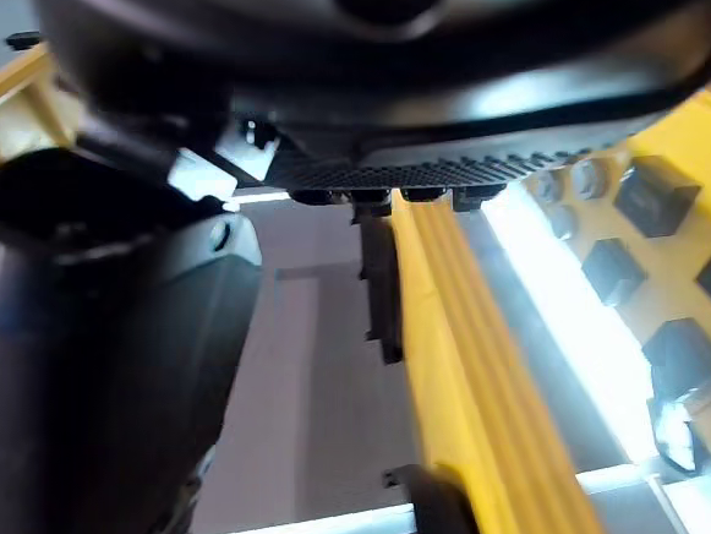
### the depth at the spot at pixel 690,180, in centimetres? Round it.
The depth is 57 centimetres.

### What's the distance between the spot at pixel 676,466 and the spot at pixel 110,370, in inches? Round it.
The distance is about 35 inches.

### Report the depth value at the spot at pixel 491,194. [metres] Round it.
It's 0.09 metres away.

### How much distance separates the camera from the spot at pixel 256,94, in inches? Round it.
Approximately 2 inches.

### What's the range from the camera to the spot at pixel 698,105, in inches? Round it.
Somewhere near 21 inches.

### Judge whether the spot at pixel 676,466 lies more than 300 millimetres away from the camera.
yep

